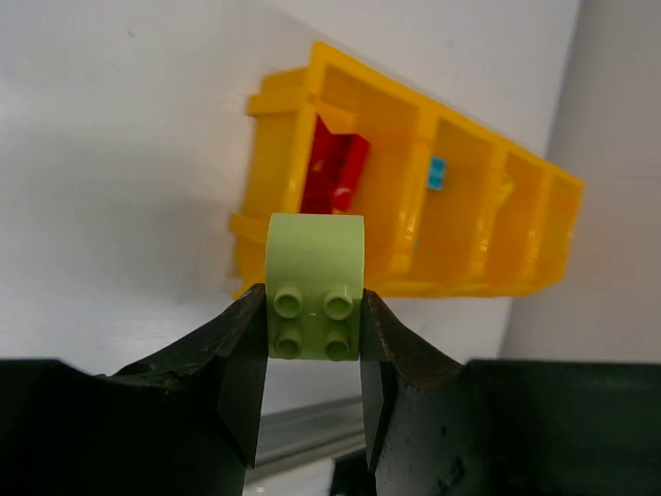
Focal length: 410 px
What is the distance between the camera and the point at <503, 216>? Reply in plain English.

From where the picture was taken, the point at <503, 216> is about 20.0 inches away.

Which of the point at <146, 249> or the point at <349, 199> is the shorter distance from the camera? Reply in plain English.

When the point at <146, 249> and the point at <349, 199> are compared by distance to the camera, the closer is the point at <146, 249>.

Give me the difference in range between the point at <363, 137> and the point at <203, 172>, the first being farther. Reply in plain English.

The additional distance from the camera to the point at <363, 137>, beyond the point at <203, 172>, is 2.5 inches.

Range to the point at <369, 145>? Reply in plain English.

The depth of the point at <369, 145> is 13.5 inches.

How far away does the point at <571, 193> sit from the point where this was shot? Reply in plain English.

The picture puts the point at <571, 193> at a depth of 21.5 inches.

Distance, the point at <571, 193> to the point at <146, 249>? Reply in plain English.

As the crow flies, the point at <571, 193> to the point at <146, 249> is 21.0 inches.

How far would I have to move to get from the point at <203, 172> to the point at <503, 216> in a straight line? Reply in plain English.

The segment joining the point at <203, 172> and the point at <503, 216> has a length of 14.8 inches.

